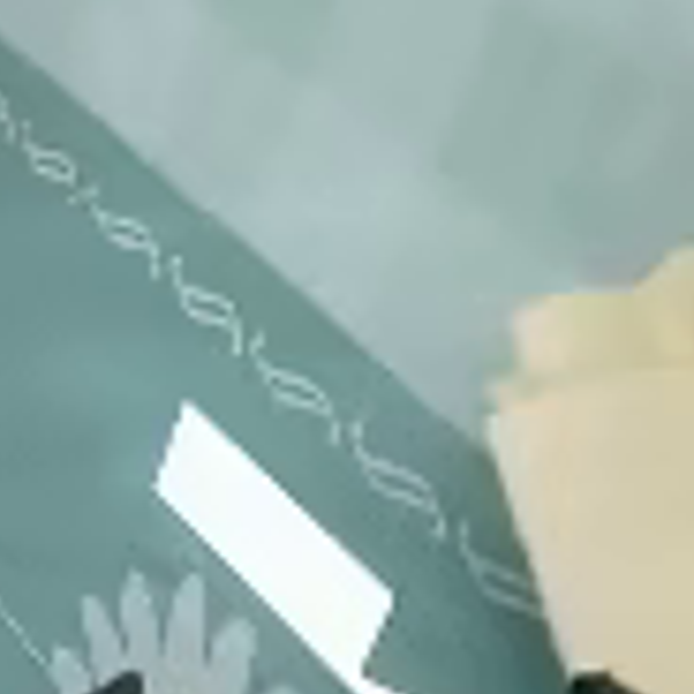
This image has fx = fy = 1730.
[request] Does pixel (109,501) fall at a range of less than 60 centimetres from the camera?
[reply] Yes
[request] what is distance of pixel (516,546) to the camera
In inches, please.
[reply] 13.5 inches
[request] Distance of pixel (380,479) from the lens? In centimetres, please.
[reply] 37.1 centimetres
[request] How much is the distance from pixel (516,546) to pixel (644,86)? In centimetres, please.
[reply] 9.5 centimetres
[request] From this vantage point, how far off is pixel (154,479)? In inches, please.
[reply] 17.0 inches
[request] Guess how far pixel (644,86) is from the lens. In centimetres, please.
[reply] 31.0 centimetres
